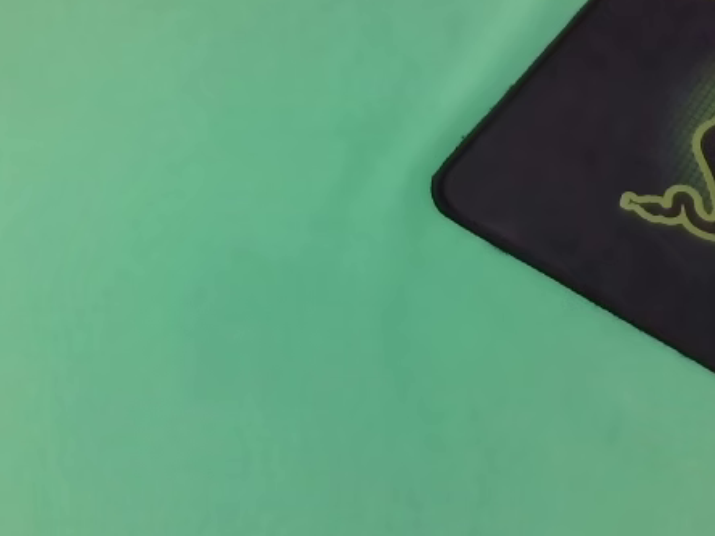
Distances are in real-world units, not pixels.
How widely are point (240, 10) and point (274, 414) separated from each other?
22.1 cm

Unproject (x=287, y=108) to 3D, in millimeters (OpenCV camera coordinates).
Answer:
(-33, -75, 457)

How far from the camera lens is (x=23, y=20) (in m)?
0.489

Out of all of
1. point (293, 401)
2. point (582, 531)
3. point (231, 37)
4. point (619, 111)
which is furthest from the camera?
point (231, 37)

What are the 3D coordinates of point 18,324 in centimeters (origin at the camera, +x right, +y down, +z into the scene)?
(-13.8, 2.3, 39.8)

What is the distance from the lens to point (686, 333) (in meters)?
0.393

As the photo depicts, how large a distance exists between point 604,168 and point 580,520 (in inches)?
6.24

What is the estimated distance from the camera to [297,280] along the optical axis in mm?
407

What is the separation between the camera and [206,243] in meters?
0.417

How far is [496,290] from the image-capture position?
40.4 cm

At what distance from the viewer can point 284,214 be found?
0.425 m

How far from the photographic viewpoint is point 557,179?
43.1 cm

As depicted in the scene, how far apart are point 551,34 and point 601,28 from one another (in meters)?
0.024

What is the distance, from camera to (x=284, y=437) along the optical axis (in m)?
0.371

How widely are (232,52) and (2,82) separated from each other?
4.36 inches

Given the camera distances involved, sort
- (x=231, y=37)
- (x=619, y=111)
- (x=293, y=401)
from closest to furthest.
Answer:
(x=293, y=401) < (x=619, y=111) < (x=231, y=37)

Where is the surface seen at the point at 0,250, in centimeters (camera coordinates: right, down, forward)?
(-15.3, -0.8, 41.7)

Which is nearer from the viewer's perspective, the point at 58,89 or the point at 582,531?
the point at 582,531

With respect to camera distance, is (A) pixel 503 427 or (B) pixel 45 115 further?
(B) pixel 45 115

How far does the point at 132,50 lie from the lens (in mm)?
477

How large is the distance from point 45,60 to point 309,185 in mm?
152

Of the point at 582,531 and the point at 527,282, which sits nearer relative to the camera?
the point at 582,531

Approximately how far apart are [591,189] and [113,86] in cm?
22.8
